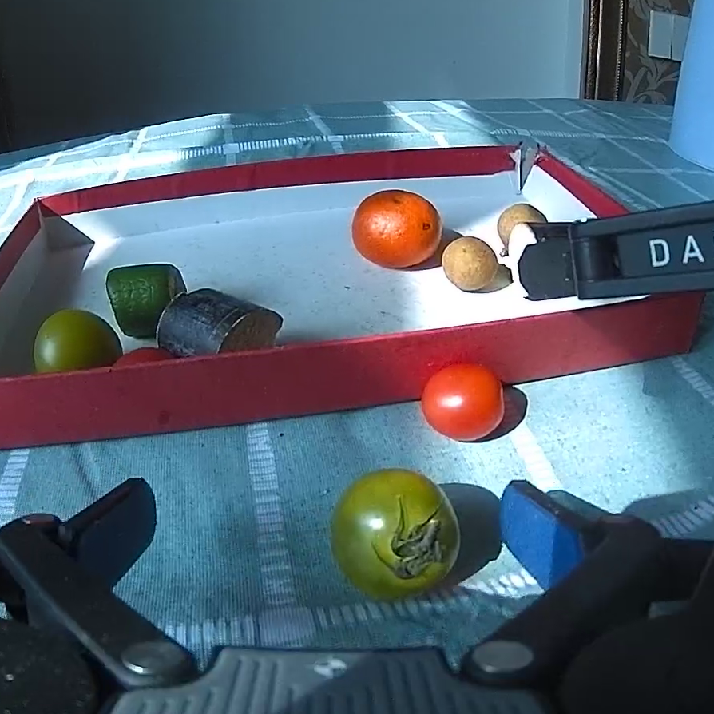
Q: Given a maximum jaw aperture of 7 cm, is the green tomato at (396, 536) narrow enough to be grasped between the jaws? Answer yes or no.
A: Yes
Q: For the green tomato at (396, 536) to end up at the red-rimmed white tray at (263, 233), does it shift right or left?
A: Left
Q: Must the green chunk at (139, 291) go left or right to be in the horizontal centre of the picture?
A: Right
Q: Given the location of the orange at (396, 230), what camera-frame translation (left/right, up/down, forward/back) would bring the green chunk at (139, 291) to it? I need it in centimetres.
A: Right: 11.0 cm, up: 3.3 cm and forward: 4.4 cm
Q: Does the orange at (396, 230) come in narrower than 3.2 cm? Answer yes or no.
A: No
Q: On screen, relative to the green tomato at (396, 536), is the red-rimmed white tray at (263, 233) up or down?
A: Up
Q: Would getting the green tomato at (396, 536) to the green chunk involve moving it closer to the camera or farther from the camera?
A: Farther
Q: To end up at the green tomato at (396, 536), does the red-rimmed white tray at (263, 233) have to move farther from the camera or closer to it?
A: Closer
